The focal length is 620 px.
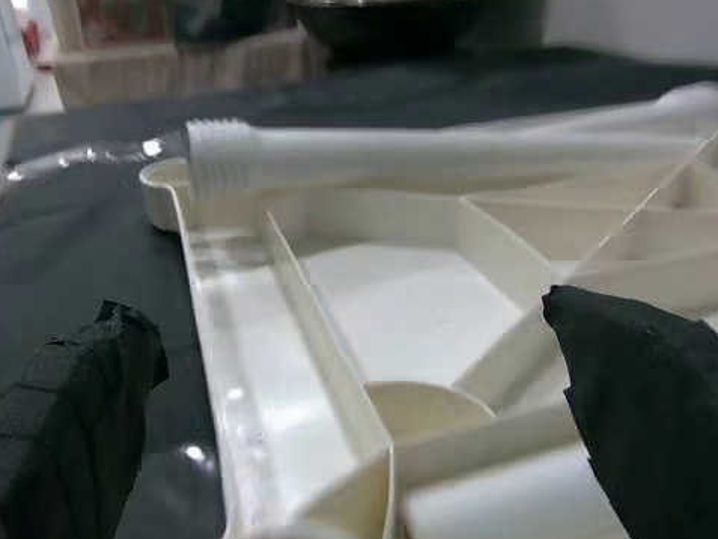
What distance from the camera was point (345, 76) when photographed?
0.831m

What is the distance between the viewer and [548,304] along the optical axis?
0.352 feet

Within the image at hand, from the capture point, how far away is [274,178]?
356mm

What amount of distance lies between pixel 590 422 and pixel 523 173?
323mm

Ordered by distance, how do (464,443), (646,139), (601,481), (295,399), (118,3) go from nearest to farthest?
(601,481), (464,443), (295,399), (646,139), (118,3)

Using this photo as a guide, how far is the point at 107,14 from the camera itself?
114.2 centimetres

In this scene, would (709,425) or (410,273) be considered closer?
(709,425)

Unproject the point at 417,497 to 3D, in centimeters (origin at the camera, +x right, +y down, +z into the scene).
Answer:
(1.7, 6.6, 17.8)

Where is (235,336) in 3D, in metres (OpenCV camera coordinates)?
(-0.057, 0.031, 0.284)

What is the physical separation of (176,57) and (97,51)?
15.3 cm

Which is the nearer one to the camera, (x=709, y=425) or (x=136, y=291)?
(x=709, y=425)

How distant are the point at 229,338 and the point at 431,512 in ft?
0.464

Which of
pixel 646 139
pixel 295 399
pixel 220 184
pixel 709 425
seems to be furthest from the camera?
pixel 646 139

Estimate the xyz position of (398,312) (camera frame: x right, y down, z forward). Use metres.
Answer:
(0.020, 0.023, 0.322)

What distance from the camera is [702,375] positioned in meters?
0.075

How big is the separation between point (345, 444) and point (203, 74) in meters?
1.135

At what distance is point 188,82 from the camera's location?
3.971 feet

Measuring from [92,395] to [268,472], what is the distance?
0.475ft

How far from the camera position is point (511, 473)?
0.183 meters

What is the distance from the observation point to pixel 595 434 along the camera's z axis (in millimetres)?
96

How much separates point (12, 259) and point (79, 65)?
2.849 feet

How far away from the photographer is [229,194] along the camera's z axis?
0.353 metres

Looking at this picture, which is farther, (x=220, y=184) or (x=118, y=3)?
(x=118, y=3)
